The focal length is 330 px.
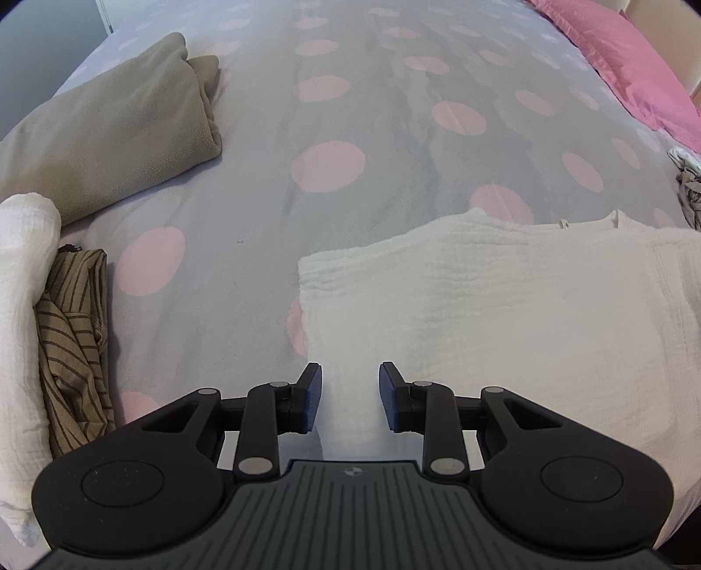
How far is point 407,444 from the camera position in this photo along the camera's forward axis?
0.20 meters

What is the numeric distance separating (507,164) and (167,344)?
385mm

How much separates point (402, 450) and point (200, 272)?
0.682 feet

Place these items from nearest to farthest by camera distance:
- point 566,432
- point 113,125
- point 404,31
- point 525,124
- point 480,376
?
point 566,432 → point 480,376 → point 113,125 → point 525,124 → point 404,31

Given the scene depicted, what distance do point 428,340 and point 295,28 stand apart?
61.1 cm

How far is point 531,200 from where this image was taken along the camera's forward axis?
0.30 metres

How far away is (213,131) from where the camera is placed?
29.5cm

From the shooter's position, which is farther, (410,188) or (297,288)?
(410,188)

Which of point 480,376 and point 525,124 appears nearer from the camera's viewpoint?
point 480,376

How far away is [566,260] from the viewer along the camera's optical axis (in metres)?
0.27

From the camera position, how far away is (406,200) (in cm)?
28.8

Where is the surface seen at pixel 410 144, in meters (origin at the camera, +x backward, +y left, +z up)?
(-0.320, -0.062, 0.158)

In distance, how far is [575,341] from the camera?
23.7 cm

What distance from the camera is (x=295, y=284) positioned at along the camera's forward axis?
0.25 meters

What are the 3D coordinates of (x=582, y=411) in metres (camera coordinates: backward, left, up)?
(-0.211, -0.194, -0.099)

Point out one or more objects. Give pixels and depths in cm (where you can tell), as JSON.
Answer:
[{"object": "white crinkled muslin garment", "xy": [504, 316], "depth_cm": 24.2}, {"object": "pink pillow", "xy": [635, 66]}, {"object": "folded taupe fleece blanket", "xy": [114, 132], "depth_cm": 24.9}, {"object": "white crinkled cloth", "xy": [22, 316]}, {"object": "brown striped garment", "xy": [75, 351], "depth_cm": 17.0}]

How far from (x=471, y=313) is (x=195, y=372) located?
214 mm

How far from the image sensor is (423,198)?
0.949 feet
